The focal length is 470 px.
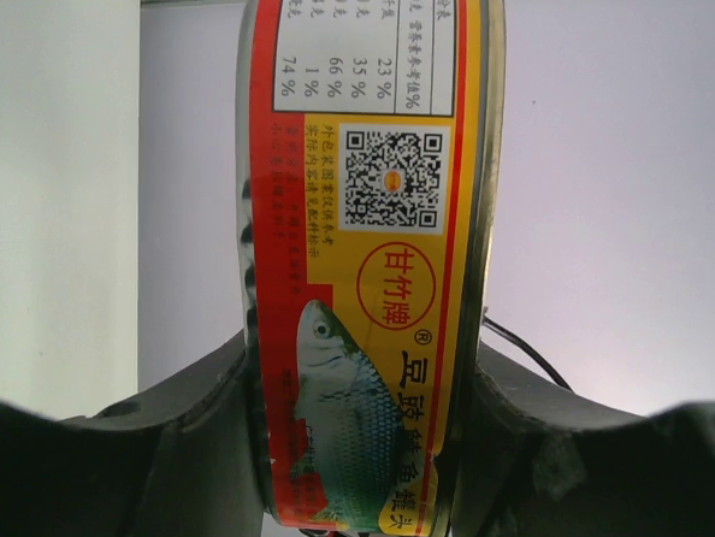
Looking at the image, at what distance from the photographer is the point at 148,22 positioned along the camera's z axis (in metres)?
0.701

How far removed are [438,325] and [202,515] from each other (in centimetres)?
4.9

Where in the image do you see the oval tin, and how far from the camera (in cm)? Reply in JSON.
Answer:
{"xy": [359, 273], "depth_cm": 8.3}

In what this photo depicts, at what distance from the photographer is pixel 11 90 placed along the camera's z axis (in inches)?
16.98

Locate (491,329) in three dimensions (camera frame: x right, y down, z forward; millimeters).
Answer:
(189, 85, 658)

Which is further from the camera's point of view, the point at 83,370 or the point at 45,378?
the point at 83,370

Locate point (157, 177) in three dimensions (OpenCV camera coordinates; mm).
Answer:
(-299, -136, 697)

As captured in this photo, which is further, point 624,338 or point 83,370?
point 624,338

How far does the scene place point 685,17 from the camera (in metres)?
0.628

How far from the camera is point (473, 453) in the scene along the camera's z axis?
86 millimetres

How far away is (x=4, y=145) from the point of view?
421mm

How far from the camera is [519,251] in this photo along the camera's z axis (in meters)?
0.649

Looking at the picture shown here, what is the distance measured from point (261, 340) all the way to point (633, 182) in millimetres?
689

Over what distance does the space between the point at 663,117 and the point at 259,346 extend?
0.733 m

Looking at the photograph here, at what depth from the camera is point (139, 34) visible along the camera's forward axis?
65.6cm

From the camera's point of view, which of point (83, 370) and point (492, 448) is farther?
point (83, 370)

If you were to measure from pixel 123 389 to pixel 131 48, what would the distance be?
0.459 metres

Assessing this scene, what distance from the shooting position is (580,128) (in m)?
0.641
